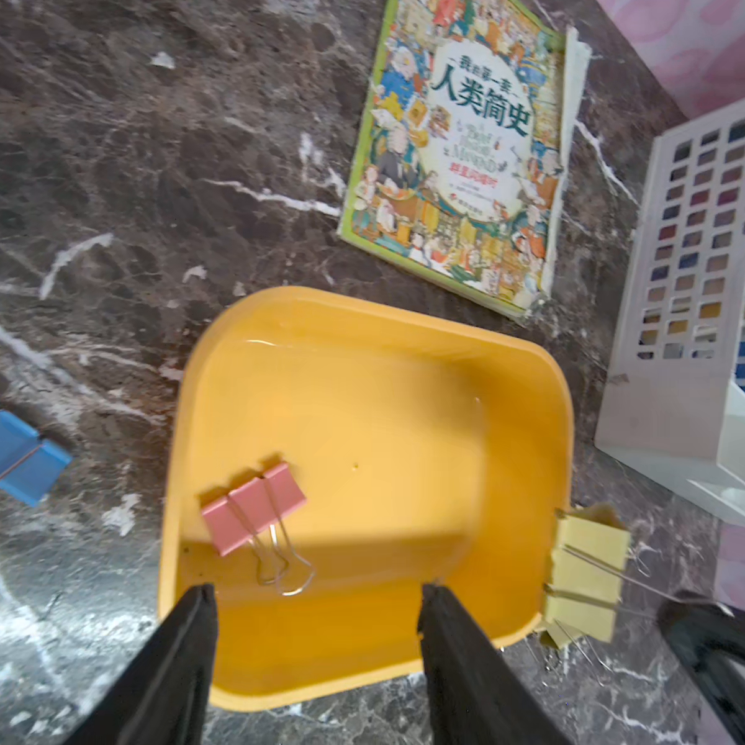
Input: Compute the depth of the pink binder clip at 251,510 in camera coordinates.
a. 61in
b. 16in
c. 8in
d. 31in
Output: c.
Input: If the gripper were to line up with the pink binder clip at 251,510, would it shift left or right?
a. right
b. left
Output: b.
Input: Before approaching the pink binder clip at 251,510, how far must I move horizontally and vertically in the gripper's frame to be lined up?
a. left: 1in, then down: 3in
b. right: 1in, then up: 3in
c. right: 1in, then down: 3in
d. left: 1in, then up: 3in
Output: a.
